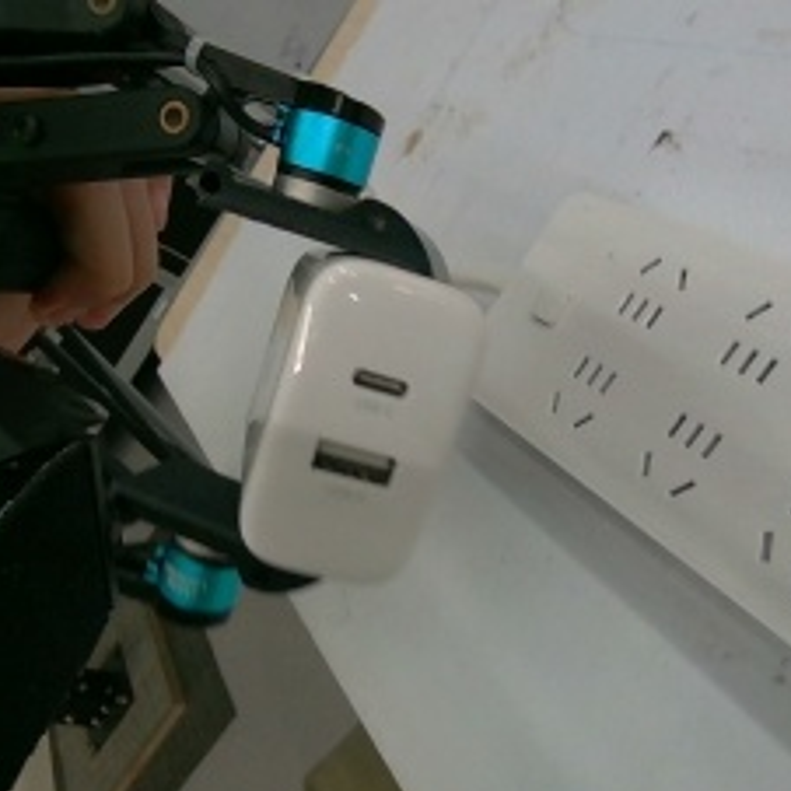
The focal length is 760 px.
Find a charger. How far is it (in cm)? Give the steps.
Location: (358, 421)
Endpoints: (307, 573), (398, 272)
Size in the image = sqrt((398 - 307)^2 + (573 - 272)^2) = 314 px
True size ≈ 4.8 cm
Depth = focal length * true size / size in the image = 760 * 4.8 / 314 = 11.6 cm
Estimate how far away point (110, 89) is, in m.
0.14
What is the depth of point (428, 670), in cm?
28.9
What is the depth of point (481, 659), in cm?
27.4
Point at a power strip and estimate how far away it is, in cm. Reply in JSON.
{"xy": [719, 393], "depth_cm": 21.6}
